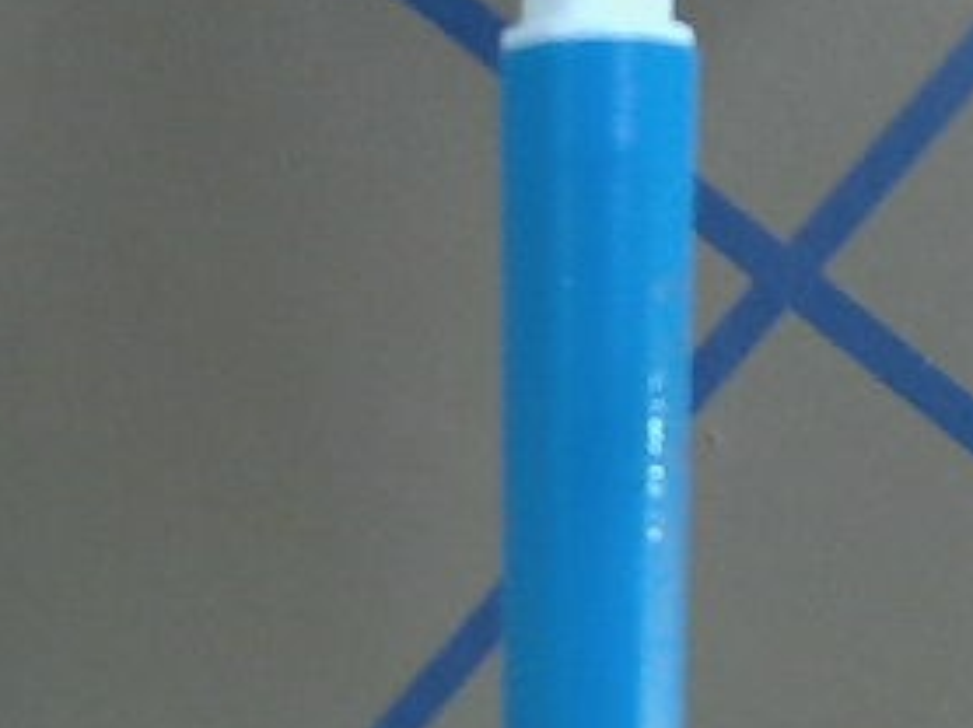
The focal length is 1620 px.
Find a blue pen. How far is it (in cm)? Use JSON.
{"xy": [596, 57], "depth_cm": 12.2}
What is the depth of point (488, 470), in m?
0.366
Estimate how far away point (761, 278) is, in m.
0.356
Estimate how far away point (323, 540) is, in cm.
36.9
